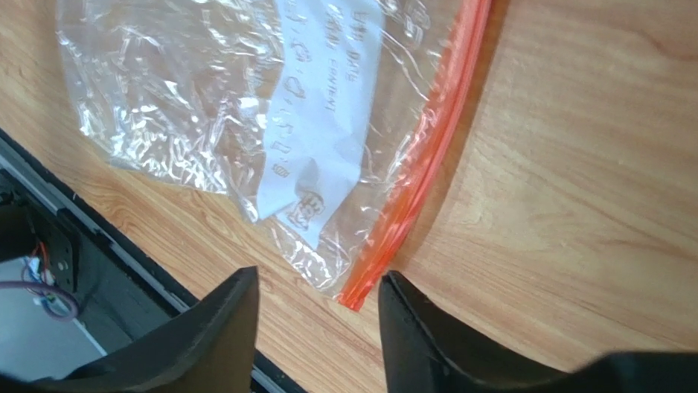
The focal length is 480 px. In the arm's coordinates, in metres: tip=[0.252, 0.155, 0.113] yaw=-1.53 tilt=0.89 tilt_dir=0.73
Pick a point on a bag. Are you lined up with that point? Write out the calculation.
Bag: at (269, 72)
Going straight down, the gripper lands at: (449, 219)
Gap right in the image ≈ -0.110 m
Gap up in the image ≈ 0.071 m
Image right, in the arm's axes = (cos(yaw), sin(yaw)) = (cos(-1.53), sin(-1.53)) = (0.041, -0.999)
Image up, in the arm's axes = (-sin(yaw), cos(yaw)) = (0.999, 0.041)
Move = gap right × image right + gap up × image up = -0.110 × (0.041, -0.999) + 0.071 × (0.999, 0.041) = (0.066, 0.113) m
Target = tip + move = (0.252, 0.155) + (0.066, 0.113) = (0.318, 0.268) m
Length of the move = √(0.066² + 0.113²) = 0.131 m
Lined up (within 0.02 m)? 0.131 ≥ 0.02, so no
